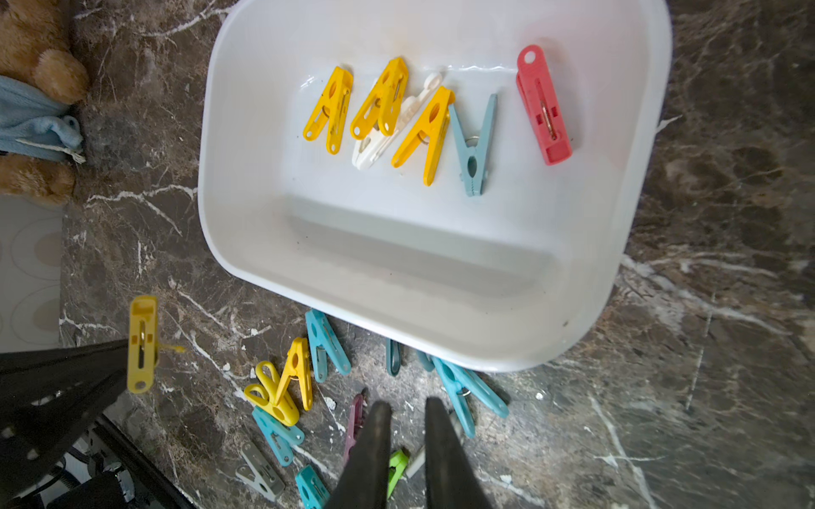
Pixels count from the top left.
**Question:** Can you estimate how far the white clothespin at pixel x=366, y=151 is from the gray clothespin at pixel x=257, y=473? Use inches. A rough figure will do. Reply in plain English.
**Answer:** Taking depth into account, the gray clothespin at pixel x=257, y=473 and the white clothespin at pixel x=366, y=151 are 11 inches apart.

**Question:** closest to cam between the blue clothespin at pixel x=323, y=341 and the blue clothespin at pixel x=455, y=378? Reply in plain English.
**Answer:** In the comparison between the blue clothespin at pixel x=323, y=341 and the blue clothespin at pixel x=455, y=378, the closer to the camera is the blue clothespin at pixel x=455, y=378.

